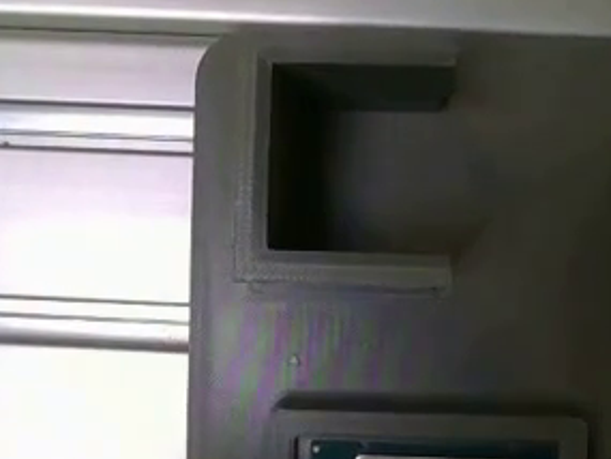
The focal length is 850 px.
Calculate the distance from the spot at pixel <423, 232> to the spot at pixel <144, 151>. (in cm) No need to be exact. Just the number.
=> 6
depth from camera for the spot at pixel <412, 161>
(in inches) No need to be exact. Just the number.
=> 6
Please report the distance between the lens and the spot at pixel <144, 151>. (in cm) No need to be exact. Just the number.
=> 18
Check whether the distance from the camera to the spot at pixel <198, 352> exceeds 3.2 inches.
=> Yep
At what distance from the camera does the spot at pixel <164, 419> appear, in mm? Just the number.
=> 173
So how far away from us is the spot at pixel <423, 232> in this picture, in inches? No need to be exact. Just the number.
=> 6
